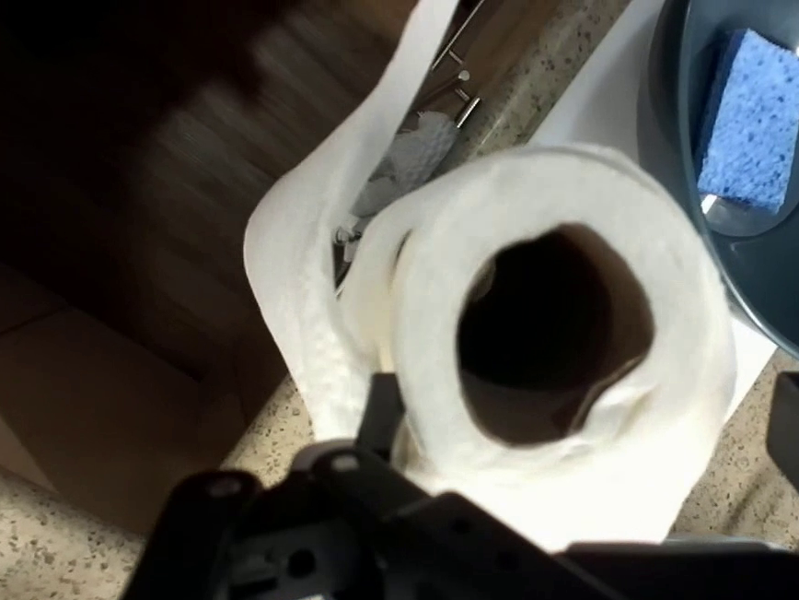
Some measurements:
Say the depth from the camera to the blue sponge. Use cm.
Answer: Approx. 44.3 cm
